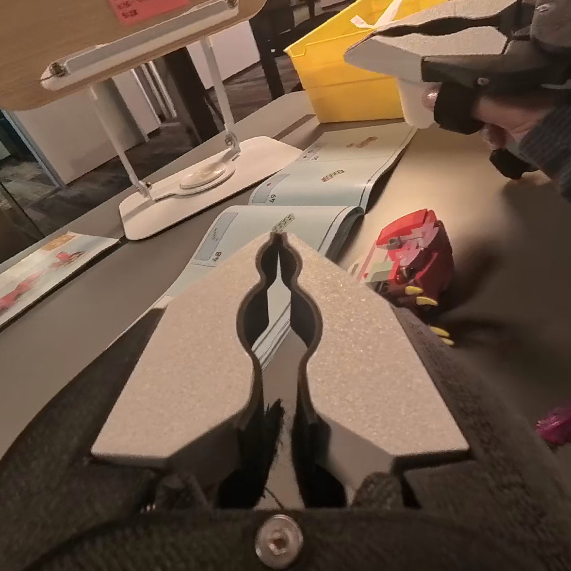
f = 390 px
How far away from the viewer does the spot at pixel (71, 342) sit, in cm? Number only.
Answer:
30.8
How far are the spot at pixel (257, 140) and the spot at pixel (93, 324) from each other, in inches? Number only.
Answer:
14.0
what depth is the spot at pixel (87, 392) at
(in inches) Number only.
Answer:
3.0
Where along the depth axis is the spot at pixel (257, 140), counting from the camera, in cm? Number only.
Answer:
55.3
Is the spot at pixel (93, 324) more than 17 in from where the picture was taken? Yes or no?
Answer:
no
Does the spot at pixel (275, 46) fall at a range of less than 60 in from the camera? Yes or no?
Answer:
no
